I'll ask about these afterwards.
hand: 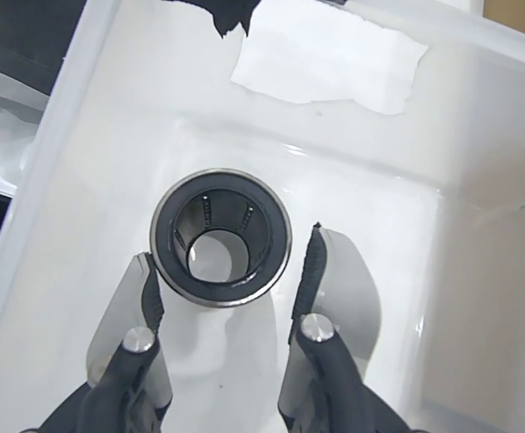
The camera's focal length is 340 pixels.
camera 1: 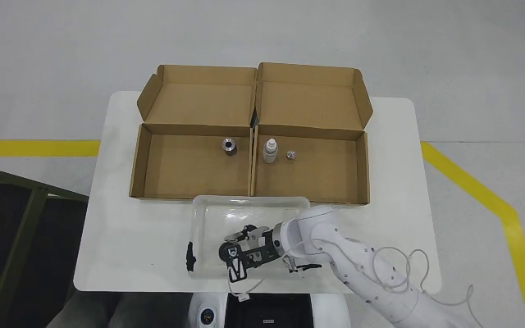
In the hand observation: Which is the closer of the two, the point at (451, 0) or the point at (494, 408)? point at (494, 408)
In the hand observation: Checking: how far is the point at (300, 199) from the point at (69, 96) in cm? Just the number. 13.4
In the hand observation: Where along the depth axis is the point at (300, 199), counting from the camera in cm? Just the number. 20.2
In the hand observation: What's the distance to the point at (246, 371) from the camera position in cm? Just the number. 17.4
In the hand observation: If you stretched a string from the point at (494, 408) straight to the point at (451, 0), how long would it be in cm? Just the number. 26.9
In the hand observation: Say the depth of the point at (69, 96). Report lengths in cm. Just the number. 9.6
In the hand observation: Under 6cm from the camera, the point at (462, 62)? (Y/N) N
